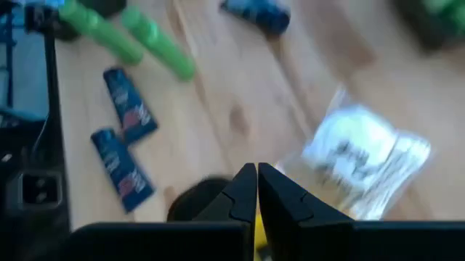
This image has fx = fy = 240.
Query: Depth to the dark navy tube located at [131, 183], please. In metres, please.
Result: 0.269 metres.
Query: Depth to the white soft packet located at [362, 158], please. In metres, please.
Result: 0.188 metres.
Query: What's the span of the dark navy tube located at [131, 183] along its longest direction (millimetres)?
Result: Probably 100 millimetres.
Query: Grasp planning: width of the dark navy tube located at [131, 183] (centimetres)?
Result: Something like 3.2 centimetres.
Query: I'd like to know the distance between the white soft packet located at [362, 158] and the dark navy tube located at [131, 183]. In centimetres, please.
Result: Looks like 23.9 centimetres.
